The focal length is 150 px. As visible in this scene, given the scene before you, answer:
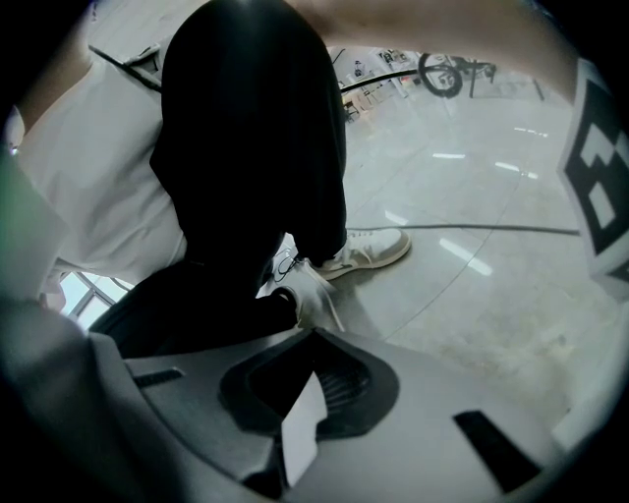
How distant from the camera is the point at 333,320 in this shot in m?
0.344

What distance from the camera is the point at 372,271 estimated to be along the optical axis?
347 millimetres

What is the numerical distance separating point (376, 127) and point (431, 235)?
1463 millimetres

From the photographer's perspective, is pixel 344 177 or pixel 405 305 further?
pixel 344 177

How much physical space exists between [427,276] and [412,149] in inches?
23.90

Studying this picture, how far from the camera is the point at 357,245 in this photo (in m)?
0.345

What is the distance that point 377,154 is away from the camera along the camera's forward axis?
717mm

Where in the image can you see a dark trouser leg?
(256, 128)

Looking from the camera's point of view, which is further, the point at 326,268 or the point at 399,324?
the point at 326,268

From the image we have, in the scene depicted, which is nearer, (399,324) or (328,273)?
(399,324)

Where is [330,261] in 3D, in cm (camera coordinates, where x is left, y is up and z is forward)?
(-3.8, -1.9, 37.4)

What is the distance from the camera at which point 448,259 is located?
0.754 feet

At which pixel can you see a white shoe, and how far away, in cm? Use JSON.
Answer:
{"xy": [369, 251], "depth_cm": 32.6}

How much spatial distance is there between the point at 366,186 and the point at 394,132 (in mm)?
621

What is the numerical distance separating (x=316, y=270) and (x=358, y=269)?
0.115 metres

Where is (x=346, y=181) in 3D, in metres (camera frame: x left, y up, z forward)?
(-0.174, 0.414, 0.781)

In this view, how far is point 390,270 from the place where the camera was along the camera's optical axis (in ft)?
1.031

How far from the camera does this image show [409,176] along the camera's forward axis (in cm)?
43.7

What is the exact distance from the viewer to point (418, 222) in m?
0.324
